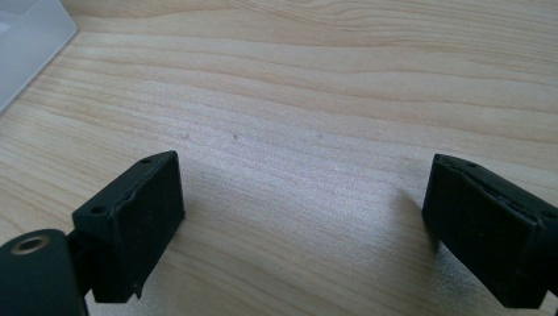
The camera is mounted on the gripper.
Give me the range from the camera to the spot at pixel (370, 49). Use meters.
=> 0.134 m
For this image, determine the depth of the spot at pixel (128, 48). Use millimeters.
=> 135 mm
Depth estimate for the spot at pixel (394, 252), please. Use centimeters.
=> 9.3 cm
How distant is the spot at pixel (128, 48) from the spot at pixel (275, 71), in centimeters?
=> 7.2 cm
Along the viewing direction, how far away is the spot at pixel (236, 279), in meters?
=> 0.089 m
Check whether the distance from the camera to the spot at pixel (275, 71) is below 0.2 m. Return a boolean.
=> true
